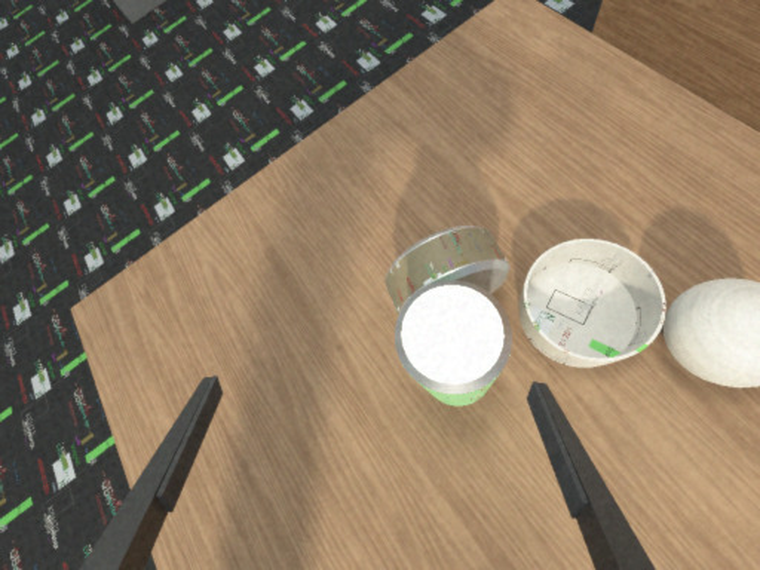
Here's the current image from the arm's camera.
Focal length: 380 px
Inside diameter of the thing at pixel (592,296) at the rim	8 centimetres
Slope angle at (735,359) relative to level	50 deg
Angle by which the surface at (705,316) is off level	48 deg
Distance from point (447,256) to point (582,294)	13 centimetres
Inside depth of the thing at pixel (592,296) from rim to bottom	4 centimetres
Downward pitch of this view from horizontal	67 deg
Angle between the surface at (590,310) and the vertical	90 deg
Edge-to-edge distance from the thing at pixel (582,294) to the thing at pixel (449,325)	3 centimetres
